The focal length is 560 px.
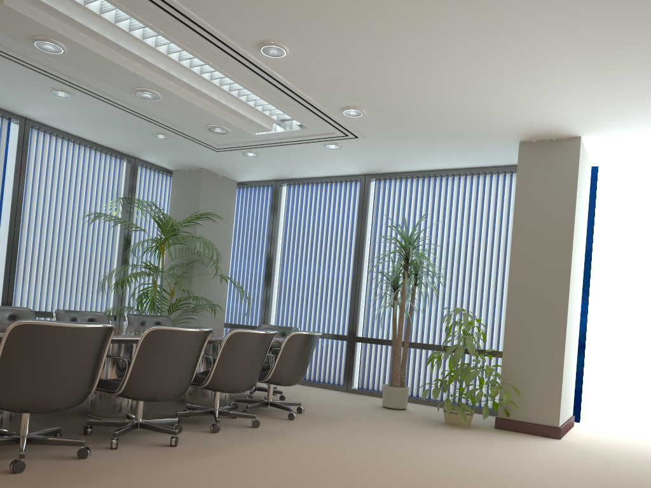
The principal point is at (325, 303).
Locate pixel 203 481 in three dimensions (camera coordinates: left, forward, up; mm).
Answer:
(706, 3234, -1030)

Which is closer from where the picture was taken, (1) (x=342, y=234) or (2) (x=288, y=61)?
(2) (x=288, y=61)

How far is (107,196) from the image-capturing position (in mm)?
7729

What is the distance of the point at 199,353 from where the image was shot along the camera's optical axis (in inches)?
164

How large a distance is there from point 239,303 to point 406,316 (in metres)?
3.10

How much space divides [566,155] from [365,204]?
282cm

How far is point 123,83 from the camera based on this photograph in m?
4.81

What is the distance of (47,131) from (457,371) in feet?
18.5

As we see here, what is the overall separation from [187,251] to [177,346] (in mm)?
4048

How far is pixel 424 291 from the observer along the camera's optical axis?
24.2ft

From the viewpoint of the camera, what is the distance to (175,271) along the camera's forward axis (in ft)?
27.4

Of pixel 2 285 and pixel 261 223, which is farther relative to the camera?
pixel 261 223

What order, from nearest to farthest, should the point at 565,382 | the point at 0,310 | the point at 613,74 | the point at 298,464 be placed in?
the point at 298,464 → the point at 613,74 → the point at 0,310 → the point at 565,382

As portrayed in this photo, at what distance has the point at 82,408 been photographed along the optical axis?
5.04 m

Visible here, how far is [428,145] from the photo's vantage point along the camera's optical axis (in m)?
6.34

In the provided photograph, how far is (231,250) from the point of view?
29.8 ft

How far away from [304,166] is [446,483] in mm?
5182

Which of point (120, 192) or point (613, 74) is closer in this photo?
point (613, 74)

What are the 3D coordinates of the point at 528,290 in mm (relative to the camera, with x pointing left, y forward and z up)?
(-2102, 5801, 140)

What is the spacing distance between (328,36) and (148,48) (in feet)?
4.96

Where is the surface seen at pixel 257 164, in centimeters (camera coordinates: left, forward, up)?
(95, 780, 193)

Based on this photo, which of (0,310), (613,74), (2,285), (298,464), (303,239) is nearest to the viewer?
(298,464)

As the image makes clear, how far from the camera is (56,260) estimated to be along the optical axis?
23.6 feet
